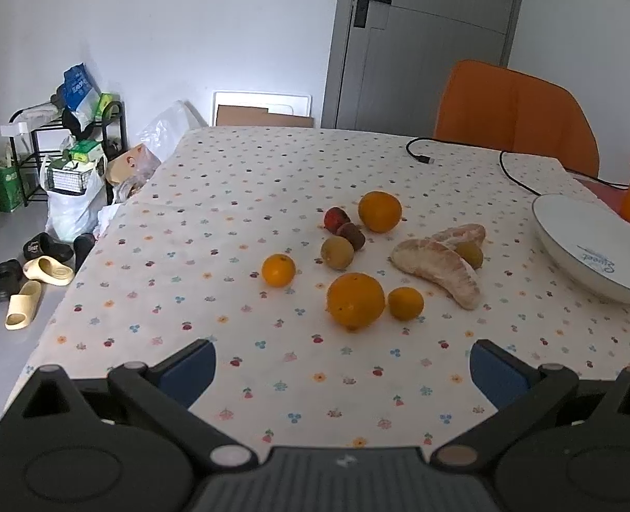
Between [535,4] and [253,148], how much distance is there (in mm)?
1643

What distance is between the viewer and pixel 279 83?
166.6 cm

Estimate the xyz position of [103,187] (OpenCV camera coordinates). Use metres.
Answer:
(-0.938, -0.294, 1.510)

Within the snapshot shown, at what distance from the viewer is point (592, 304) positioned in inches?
12.09

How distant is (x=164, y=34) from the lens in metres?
1.477

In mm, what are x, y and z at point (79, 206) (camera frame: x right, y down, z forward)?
(-1014, -208, 1431)

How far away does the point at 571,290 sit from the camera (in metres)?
0.321

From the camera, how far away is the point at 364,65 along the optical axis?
161.5cm

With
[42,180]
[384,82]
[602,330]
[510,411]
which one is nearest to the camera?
[510,411]

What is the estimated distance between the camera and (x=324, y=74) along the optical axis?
1.651 metres

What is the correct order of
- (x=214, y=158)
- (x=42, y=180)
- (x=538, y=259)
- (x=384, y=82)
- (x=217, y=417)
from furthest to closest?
(x=384, y=82), (x=42, y=180), (x=214, y=158), (x=538, y=259), (x=217, y=417)

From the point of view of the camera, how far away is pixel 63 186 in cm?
141.3

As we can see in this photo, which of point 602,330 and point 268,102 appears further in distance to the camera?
point 268,102

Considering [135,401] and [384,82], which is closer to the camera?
[135,401]

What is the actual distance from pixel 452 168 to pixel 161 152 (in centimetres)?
139.4

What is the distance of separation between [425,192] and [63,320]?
0.409m

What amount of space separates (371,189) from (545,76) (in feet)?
4.660

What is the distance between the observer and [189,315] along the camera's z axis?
0.850 ft

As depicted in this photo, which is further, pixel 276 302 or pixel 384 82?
pixel 384 82

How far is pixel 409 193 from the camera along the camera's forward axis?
1.491ft

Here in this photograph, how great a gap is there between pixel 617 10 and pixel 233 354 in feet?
4.984

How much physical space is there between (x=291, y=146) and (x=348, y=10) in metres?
1.306

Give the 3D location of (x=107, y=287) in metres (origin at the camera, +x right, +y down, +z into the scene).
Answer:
(-0.161, 0.025, 0.270)
